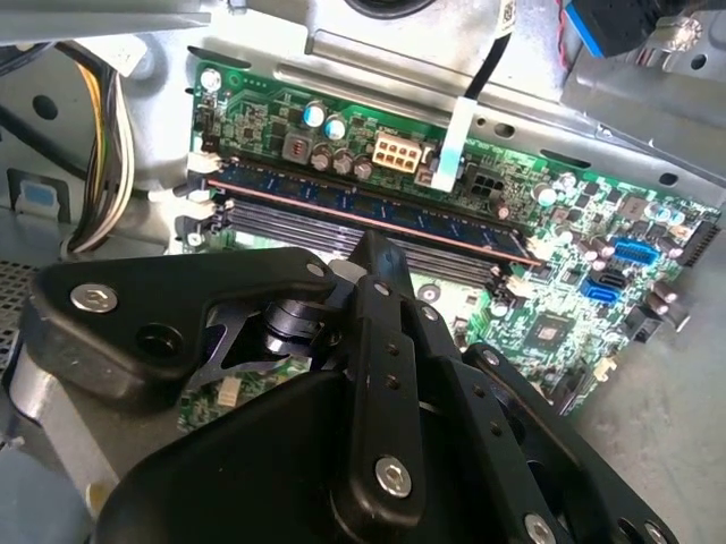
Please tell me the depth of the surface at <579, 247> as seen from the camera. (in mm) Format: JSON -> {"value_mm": 214}
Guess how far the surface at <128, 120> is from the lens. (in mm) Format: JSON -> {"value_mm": 193}
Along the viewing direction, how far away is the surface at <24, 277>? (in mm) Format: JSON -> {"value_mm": 179}
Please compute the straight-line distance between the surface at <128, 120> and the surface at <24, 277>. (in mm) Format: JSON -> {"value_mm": 78}
